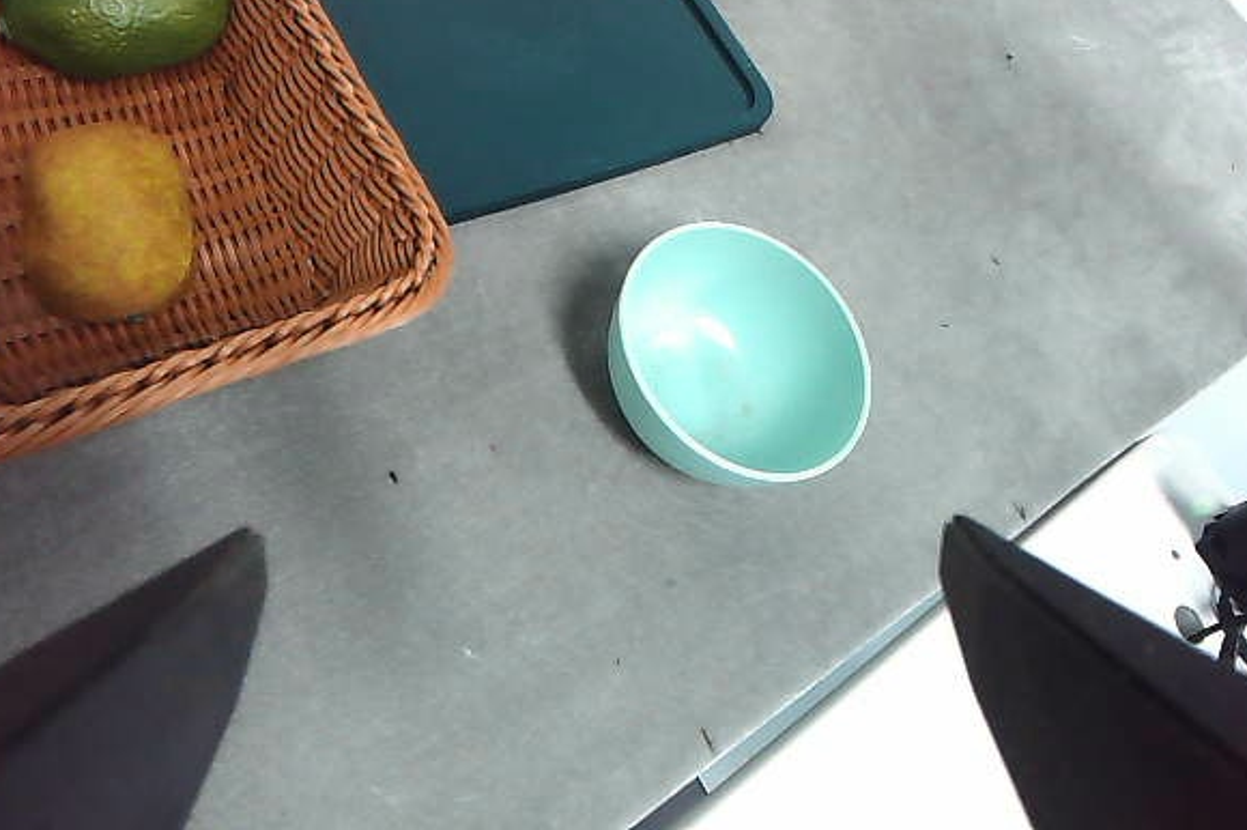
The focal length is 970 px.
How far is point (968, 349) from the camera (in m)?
0.543
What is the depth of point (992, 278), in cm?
58.0
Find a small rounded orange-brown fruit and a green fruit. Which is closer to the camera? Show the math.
Small rounded orange-brown fruit: pixel (110, 222), depth ≈ 32.2 cm
Green fruit: pixel (115, 1), depth ≈ 36.3 cm
Comparison: 32.2 < 36.3
Closer to the camera: small rounded orange-brown fruit
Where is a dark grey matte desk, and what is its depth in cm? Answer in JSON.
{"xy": [549, 553], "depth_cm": 38.9}
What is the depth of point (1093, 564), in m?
0.503
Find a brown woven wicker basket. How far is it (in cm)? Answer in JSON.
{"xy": [314, 166], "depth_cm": 39.0}
